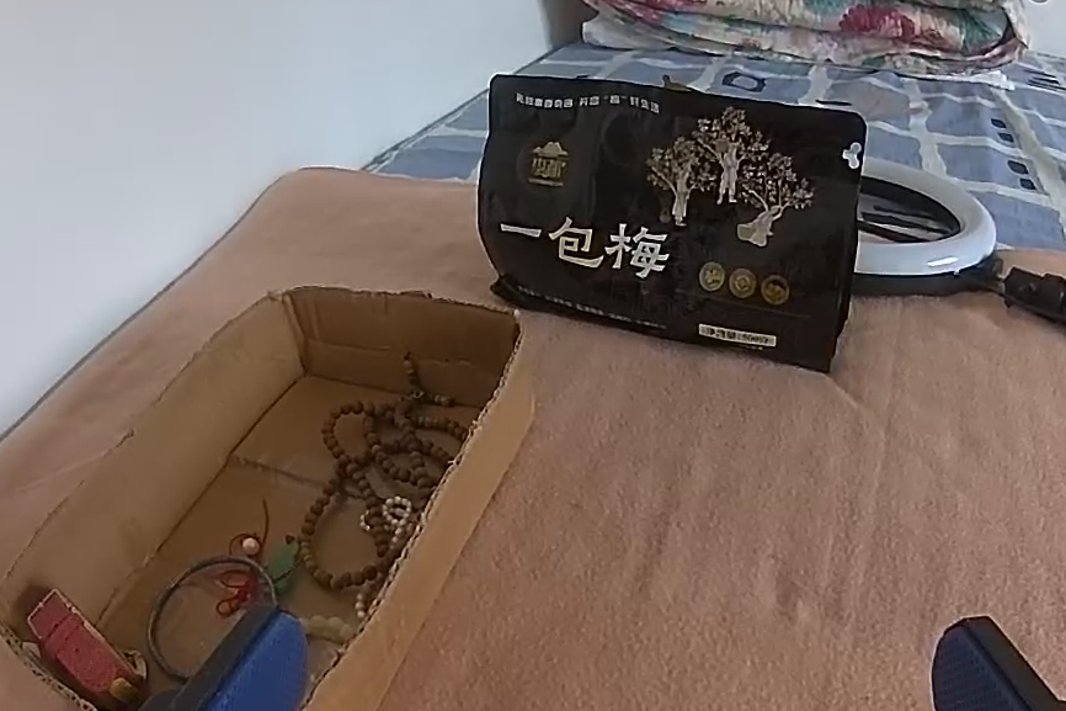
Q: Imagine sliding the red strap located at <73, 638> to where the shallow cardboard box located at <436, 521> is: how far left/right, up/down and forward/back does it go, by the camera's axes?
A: 14.4 cm to the right / 4.7 cm up / 5.7 cm forward.
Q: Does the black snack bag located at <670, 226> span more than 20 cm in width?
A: No.
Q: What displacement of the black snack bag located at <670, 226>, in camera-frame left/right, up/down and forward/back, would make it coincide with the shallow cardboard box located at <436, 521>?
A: 10.3 cm to the left / 14.9 cm down / 15.4 cm back.
